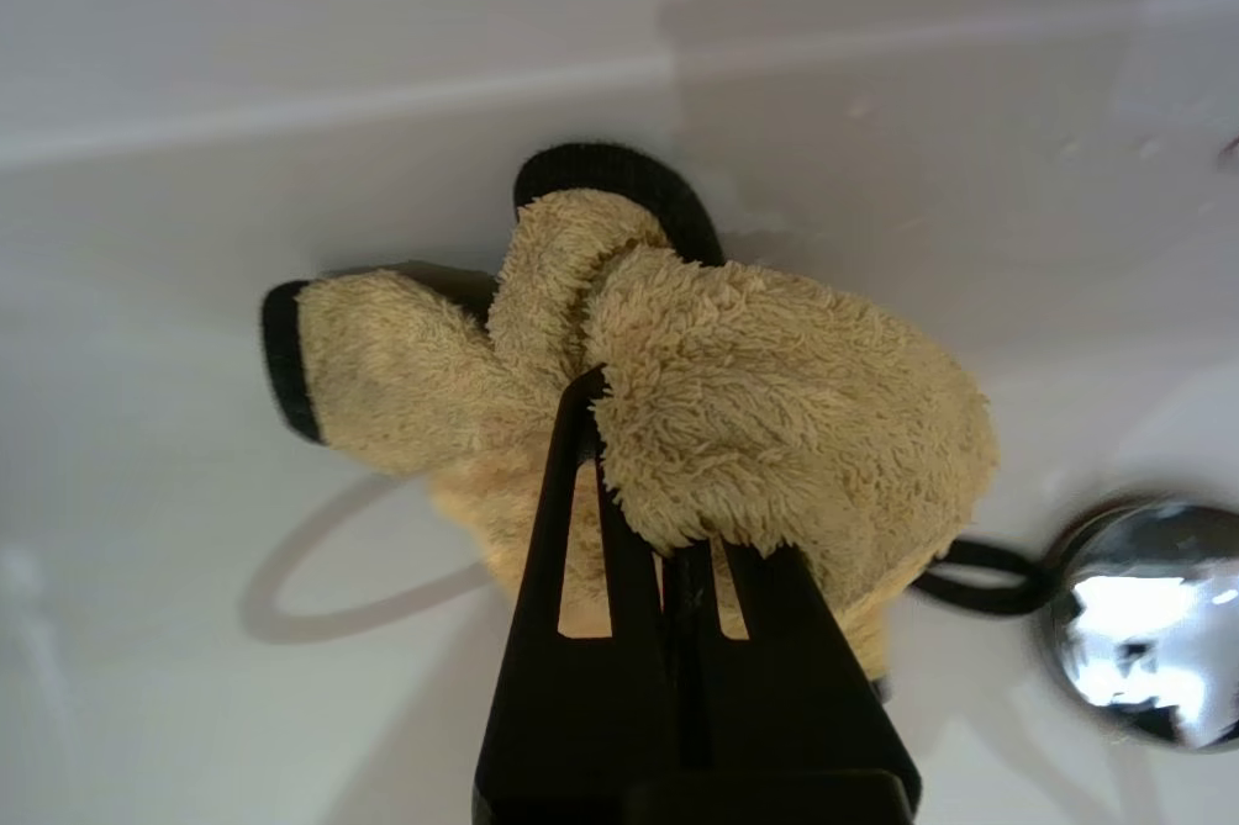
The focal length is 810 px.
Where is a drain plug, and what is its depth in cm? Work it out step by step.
Pixel: (1190, 624)
Endpoints: (1073, 700), (1214, 502)
Apparent size = √((1214 − 1073)² + (700 − 502)²) = 243 px
Real size ≈ 6.1 cm
Depth = focal length × real size / apparent size = 810 × 6.1 / 243 = 20.3 cm
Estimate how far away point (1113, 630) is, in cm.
20.4
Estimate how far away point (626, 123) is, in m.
0.157
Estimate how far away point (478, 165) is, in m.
0.165
